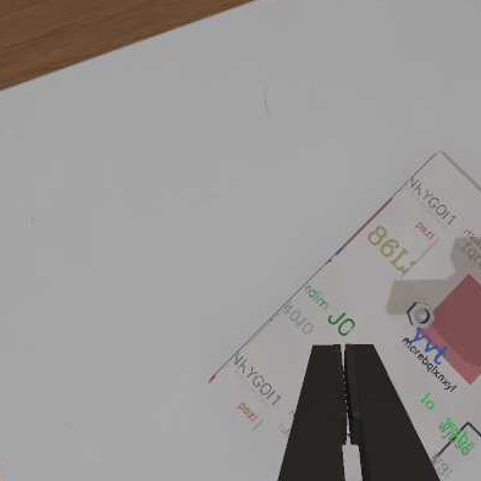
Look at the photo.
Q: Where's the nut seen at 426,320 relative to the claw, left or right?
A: From what I can see, right.
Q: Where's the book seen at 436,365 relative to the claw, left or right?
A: From what I can see, right.
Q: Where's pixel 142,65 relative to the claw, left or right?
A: From what I can see, left.
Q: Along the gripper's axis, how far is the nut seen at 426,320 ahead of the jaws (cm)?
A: The nut seen at 426,320: 11.7 cm.
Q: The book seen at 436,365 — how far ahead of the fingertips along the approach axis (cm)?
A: It's 10.5 cm.
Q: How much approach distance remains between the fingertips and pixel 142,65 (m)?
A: That'd be 0.220 m.
